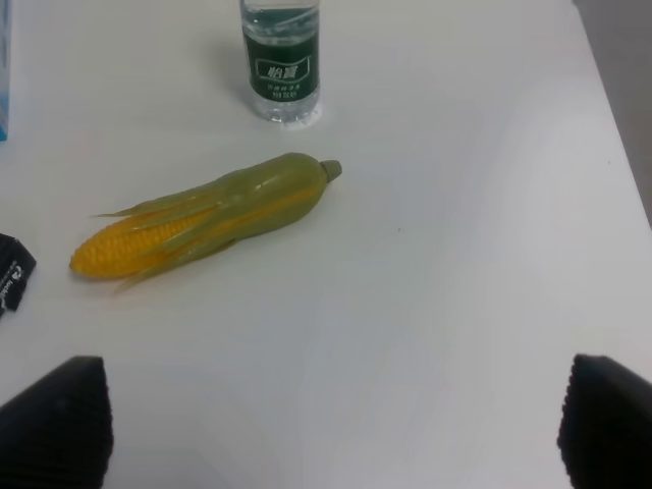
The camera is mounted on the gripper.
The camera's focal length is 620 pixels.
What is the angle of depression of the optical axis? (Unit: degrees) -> 54
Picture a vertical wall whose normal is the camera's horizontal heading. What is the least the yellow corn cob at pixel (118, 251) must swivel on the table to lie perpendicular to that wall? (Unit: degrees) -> 67
